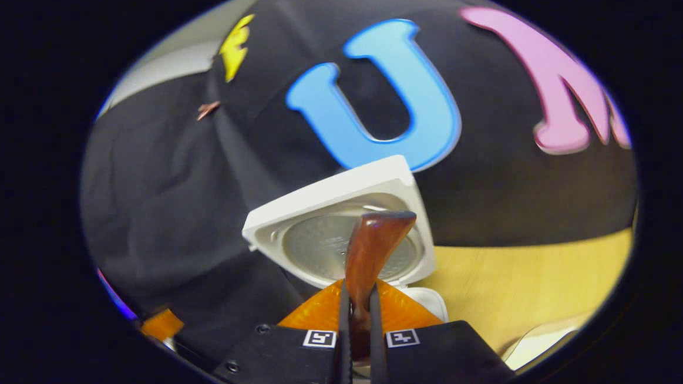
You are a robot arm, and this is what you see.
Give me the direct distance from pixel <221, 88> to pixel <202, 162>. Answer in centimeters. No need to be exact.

22 cm

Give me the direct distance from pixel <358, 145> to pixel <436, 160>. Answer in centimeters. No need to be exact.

14 cm

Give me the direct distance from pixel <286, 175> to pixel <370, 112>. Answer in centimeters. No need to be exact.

21 cm

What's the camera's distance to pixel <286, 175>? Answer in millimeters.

361 mm

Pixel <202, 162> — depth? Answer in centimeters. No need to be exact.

38 cm

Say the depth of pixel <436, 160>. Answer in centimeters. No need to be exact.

28 cm

